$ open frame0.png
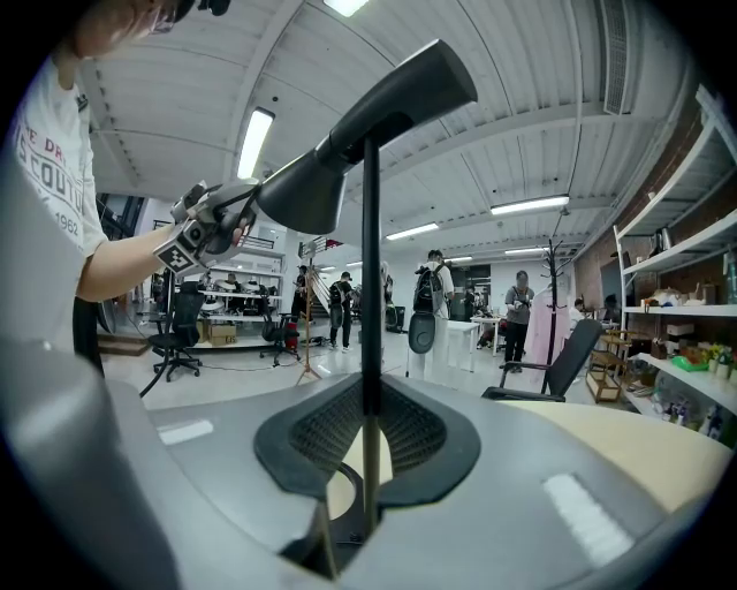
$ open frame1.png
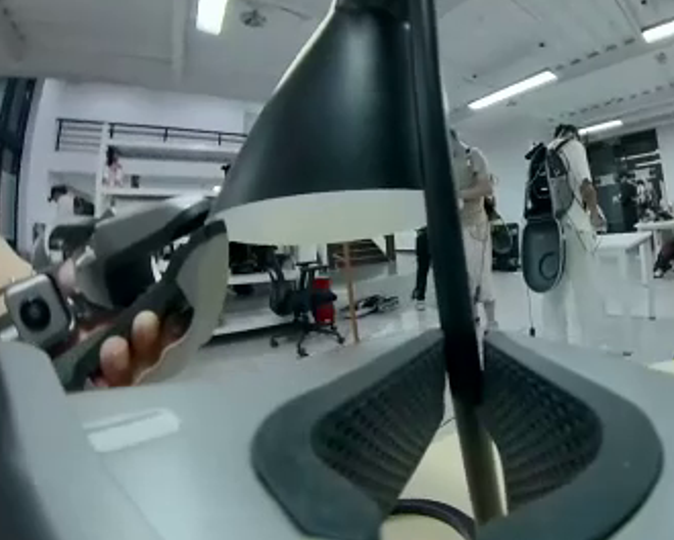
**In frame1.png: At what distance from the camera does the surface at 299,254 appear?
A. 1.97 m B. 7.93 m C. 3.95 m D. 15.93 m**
C.

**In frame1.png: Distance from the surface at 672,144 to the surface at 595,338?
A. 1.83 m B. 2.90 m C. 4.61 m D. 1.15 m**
C.

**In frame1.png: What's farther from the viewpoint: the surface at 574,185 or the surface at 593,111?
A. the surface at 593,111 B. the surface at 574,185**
A.

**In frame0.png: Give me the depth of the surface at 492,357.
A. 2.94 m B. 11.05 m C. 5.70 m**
A.

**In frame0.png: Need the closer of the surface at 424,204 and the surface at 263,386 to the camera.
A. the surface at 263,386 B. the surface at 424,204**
A.

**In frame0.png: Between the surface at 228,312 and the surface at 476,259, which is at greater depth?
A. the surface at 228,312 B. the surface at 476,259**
B.

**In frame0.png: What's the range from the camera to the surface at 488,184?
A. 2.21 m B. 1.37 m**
A.

